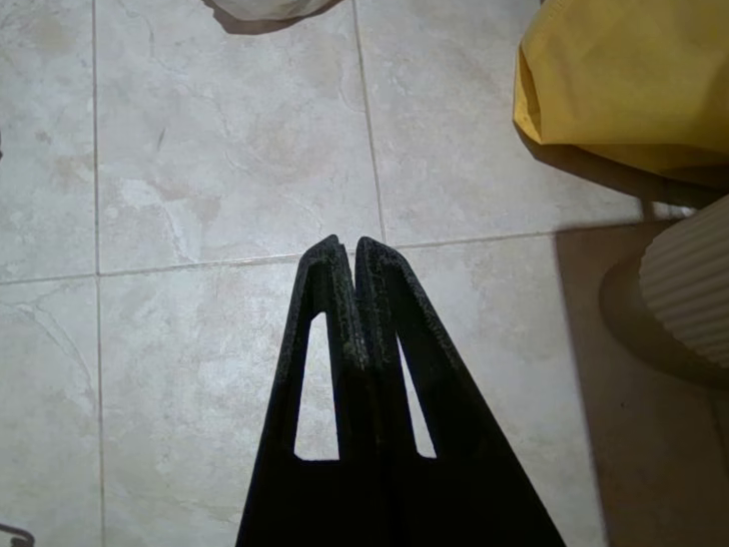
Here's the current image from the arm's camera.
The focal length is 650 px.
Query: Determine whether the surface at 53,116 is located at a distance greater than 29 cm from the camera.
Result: Yes
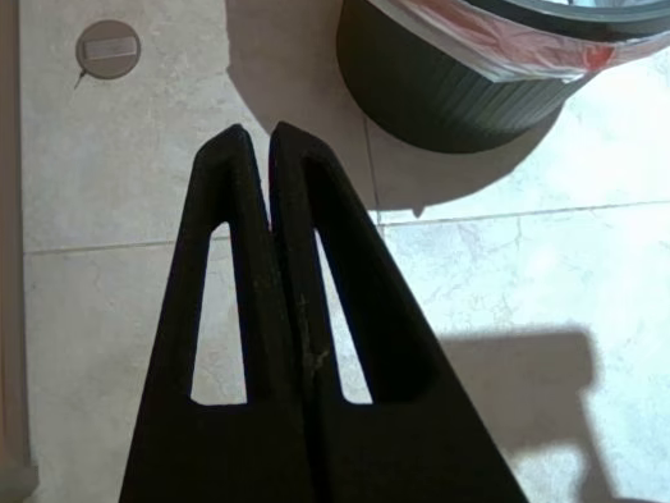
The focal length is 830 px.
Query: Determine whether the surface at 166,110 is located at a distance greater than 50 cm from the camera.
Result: Yes
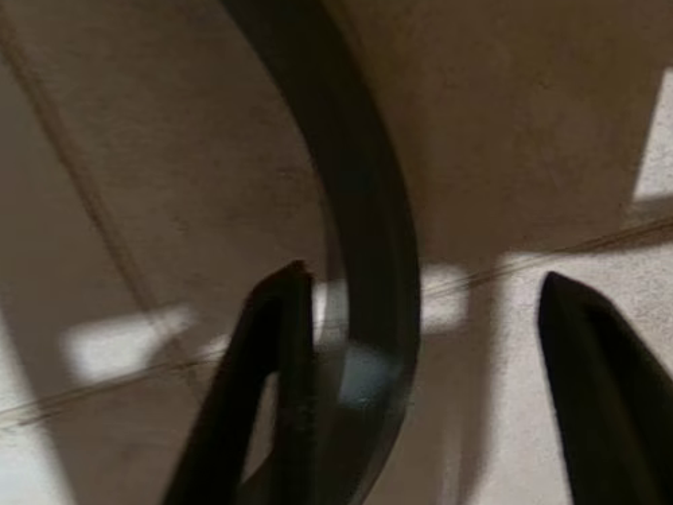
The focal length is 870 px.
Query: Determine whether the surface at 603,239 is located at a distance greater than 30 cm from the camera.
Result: No
